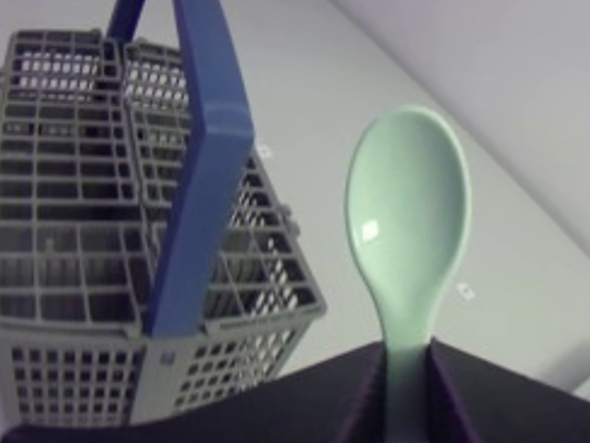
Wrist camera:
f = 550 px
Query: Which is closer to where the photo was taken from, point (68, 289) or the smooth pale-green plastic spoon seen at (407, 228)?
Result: the smooth pale-green plastic spoon seen at (407, 228)
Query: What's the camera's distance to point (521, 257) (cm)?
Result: ~57.3 cm
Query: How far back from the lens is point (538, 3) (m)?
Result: ~0.657 m
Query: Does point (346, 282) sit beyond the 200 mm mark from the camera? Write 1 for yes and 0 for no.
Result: 1
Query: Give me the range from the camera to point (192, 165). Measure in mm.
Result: ~161 mm
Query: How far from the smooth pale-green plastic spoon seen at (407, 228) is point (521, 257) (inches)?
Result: ~20.4 in
